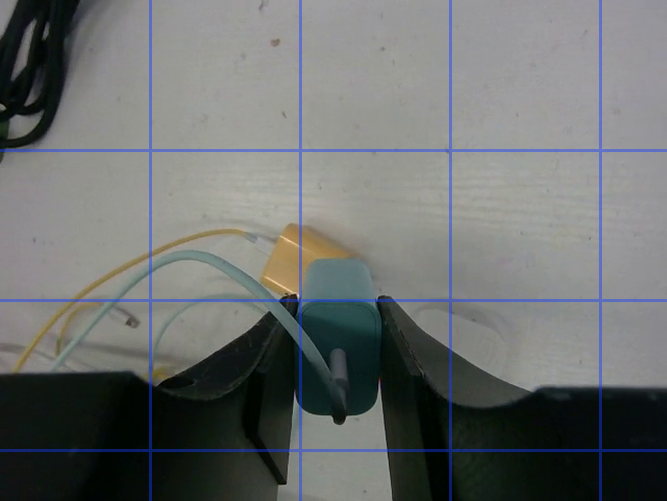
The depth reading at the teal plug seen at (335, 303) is 0.117 m.
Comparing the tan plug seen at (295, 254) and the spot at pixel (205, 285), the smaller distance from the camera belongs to the tan plug seen at (295, 254).
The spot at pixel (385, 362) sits 0.086 m from the camera.
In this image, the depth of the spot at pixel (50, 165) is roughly 0.319 m.
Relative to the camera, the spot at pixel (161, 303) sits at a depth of 0.300 m.
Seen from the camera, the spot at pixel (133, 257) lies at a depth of 0.304 m.
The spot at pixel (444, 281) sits 0.248 m from the camera.
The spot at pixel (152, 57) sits 0.291 m from the camera.
